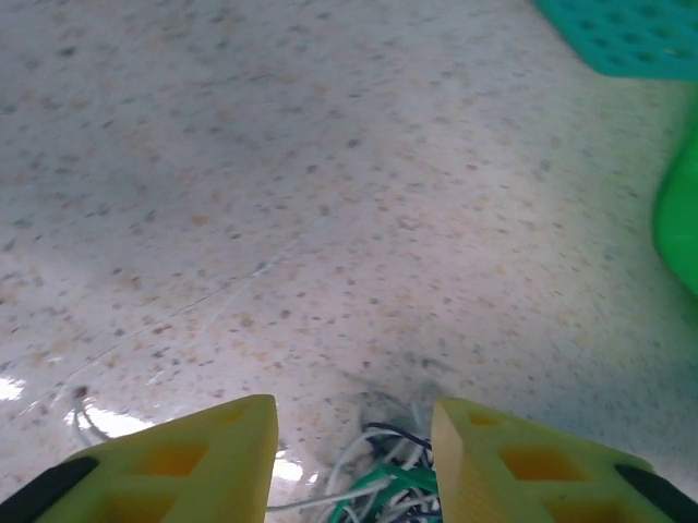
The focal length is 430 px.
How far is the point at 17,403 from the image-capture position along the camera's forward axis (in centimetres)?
12.8

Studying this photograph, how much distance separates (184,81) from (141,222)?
4.7 cm

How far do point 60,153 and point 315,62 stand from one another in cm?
8.5

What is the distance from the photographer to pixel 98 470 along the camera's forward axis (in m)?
0.061

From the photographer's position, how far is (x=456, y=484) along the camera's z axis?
7.4 cm

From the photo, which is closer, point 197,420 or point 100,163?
point 197,420

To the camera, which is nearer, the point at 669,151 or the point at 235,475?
the point at 235,475

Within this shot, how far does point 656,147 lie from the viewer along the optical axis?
0.711ft

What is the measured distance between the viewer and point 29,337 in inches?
4.99

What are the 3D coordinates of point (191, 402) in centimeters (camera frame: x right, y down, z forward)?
(-5.5, 5.0, 14.8)

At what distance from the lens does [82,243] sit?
12.9cm

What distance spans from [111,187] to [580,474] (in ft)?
0.451

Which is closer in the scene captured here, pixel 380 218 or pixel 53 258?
pixel 53 258

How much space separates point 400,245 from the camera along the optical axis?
17.0 centimetres

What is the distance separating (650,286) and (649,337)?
1.19 inches

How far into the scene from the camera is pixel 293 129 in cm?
14.7

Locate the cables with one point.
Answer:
(383,485)

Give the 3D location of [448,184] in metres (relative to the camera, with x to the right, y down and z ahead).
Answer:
(0.041, -0.031, 0.174)
